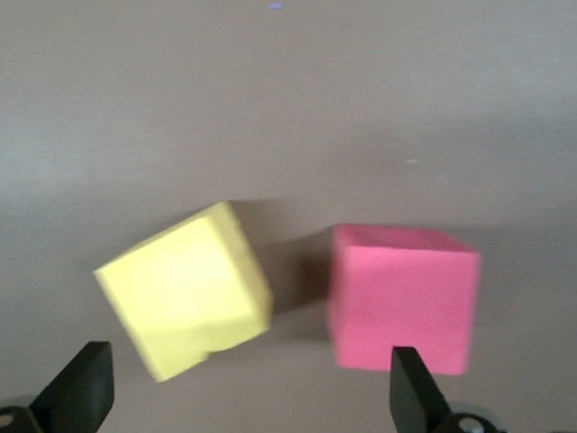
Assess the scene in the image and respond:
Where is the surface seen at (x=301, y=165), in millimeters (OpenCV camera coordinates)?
(8, -30, 272)

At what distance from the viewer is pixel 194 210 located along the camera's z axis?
0.909ft

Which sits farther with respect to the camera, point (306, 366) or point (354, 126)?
point (306, 366)

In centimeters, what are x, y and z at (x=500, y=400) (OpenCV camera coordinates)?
(12.8, 11.1, 29.1)

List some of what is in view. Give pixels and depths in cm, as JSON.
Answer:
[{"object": "tilted yellow matte cube", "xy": [187, 292], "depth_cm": 22.3}, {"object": "red matte cube", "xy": [405, 297], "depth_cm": 22.0}]

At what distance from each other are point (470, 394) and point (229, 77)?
236mm

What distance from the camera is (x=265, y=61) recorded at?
0.864 ft

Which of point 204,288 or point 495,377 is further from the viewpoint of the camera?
point 495,377

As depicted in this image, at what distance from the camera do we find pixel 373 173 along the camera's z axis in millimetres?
272

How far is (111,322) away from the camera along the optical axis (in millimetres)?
287

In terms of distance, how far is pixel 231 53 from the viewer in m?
0.263

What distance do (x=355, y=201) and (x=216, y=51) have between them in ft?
0.384

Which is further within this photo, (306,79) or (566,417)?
(566,417)

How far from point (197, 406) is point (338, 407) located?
3.41 inches

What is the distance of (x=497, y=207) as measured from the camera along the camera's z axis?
0.899 ft

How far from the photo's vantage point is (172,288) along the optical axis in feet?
0.732

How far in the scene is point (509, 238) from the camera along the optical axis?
0.907 feet

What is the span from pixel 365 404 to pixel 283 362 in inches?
2.20
